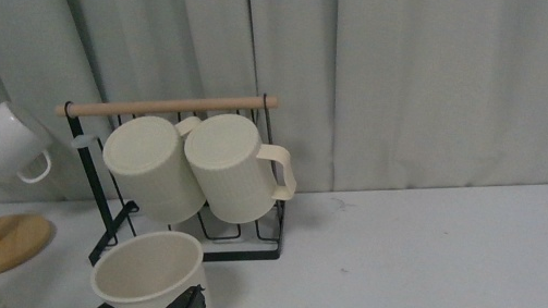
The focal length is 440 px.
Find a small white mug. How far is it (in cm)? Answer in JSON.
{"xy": [143, 152], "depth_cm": 41.8}
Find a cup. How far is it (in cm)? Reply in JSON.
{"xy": [227, 154], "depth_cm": 41.9}
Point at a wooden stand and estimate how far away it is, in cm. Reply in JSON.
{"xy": [12, 239], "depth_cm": 54.6}
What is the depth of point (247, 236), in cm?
54.5
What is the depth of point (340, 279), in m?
0.49
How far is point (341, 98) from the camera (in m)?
0.54
